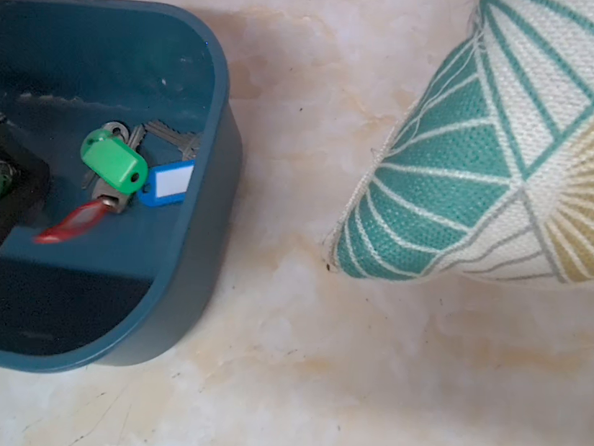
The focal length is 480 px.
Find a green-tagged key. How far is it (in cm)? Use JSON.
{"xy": [106, 155], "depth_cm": 27.2}
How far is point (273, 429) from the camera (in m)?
0.226
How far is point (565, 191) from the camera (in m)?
0.138
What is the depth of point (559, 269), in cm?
16.0
